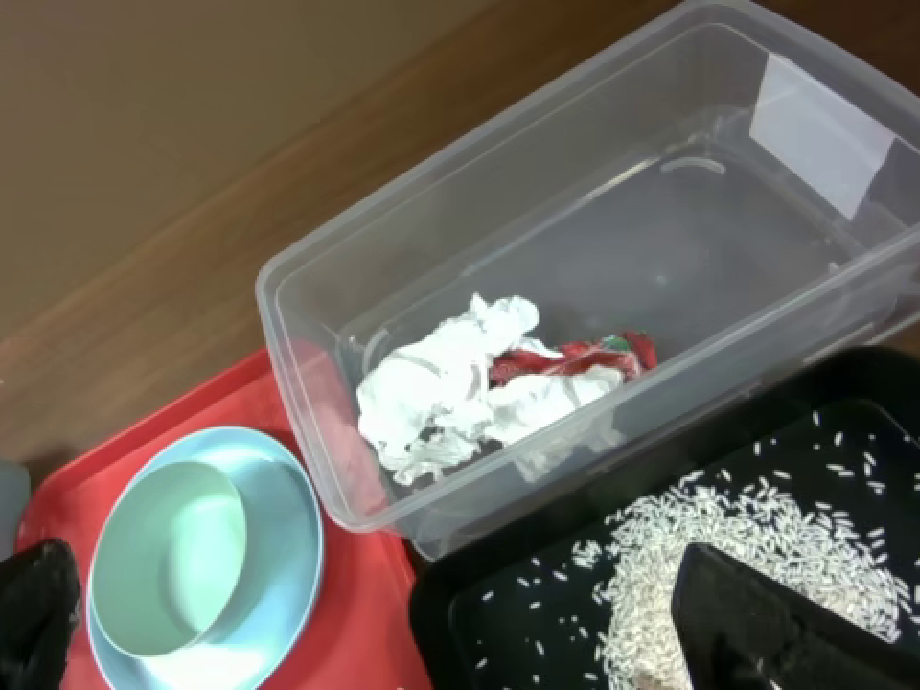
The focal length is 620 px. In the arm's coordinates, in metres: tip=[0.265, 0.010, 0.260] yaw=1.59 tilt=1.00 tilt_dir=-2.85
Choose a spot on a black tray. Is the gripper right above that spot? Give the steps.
Black tray: at (876, 395)
Spot straight below the gripper: (586, 659)
Error right in the picture ~ 0.158 m
Error up in the picture ~ 0.115 m
Picture right, in the arm's axes = (cos(yaw), sin(yaw)) = (cos(1.59), sin(1.59)) = (-0.019, 1.000)
Picture up, in the arm's axes = (-sin(yaw), cos(yaw)) = (-1.000, -0.019)
Move = error right * picture right + error up * picture up = 0.158 * (-0.019, 1.000) + 0.115 * (-1.000, -0.019) = (-0.118, 0.156) m
Goal = tip + move = (0.265, 0.010) + (-0.118, 0.156) = (0.147, 0.166) m
Length of the move = sqrt((-0.118)**2 + 0.156**2) = 0.196 m
Lined up (within 0.02 m)? 0.196 >= 0.02, so no
